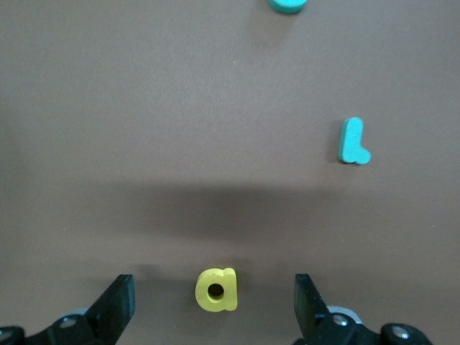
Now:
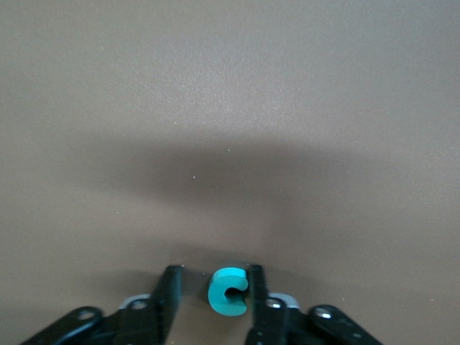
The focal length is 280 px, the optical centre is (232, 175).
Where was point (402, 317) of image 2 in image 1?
out of view
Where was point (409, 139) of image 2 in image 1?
out of view
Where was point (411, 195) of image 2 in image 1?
out of view
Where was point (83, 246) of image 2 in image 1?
out of view
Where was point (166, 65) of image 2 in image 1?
out of view
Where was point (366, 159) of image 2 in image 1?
out of view
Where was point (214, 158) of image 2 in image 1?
out of view
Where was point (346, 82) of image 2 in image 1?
out of view
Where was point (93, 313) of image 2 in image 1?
on the gripper
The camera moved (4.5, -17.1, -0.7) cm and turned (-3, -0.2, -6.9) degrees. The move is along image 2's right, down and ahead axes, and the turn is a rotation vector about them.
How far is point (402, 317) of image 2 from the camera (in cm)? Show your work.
Match in image 1: out of view, so can't triangulate
Estimated depth ≈ 15.9 cm
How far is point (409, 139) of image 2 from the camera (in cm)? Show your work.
Match in image 1: out of view, so can't triangulate
Estimated depth ≈ 14.3 cm
